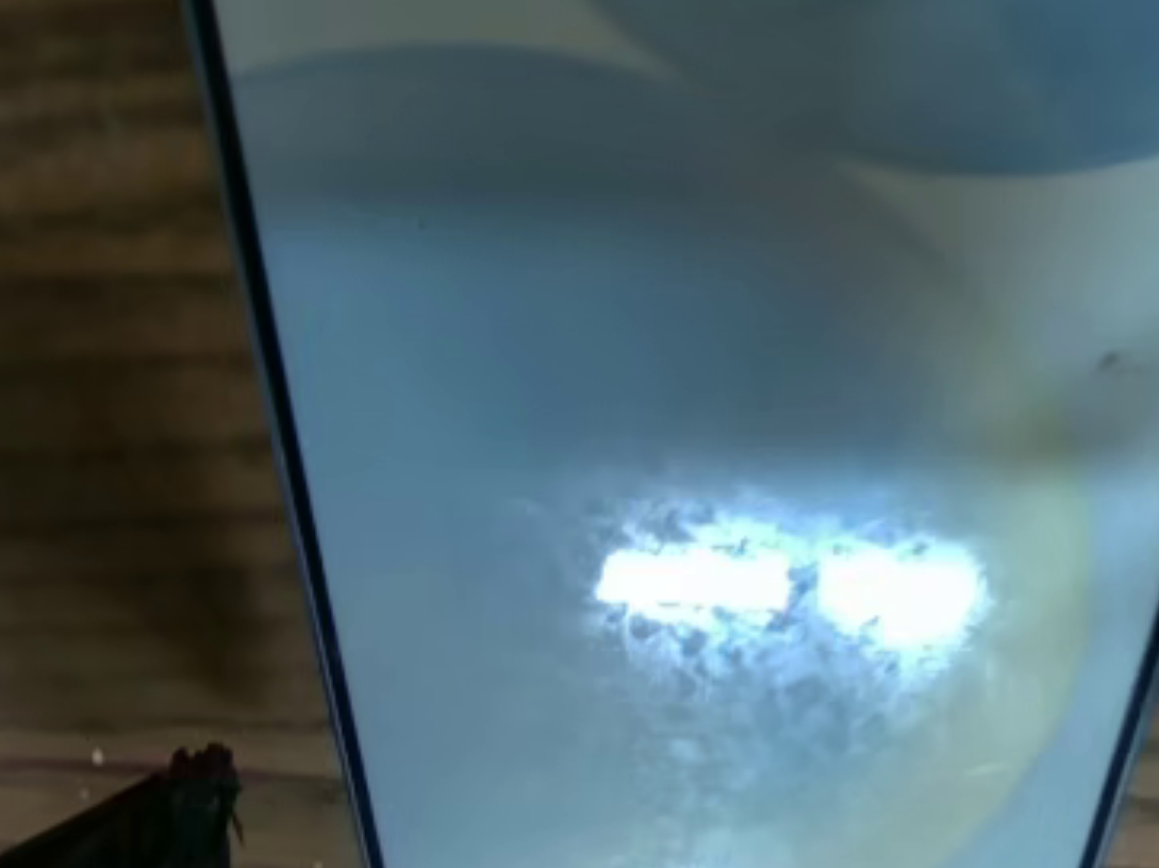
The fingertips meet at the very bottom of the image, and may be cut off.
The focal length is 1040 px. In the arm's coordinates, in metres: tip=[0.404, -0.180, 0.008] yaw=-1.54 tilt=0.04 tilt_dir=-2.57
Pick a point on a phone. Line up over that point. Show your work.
Phone: pixel (764, 365)
Going straight down, the gripper lands at: (723, 776)
Error right in the image ≈ 0.003 m
Error up in the image ≈ 0.044 m
Image right, in the arm's axes = (cos(yaw), sin(yaw)) = (cos(-1.54), sin(-1.54)) = (0.031, -1.000)
Image up, in the arm's axes = (-sin(yaw), cos(yaw)) = (1.000, 0.031)
Move = error right * image right + error up * image up = 0.003 * (0.031, -1.000) + 0.044 * (1.000, 0.031) = (0.044, -0.002) m
Target = tip + move = (0.404, -0.180) + (0.044, -0.002) = (0.448, -0.182) m
Length of the move = sqrt(0.044^2 + (-0.002)^2) = 0.044 m
Already lined up (within 0.02 m)? 0.044 >= 0.02, so no
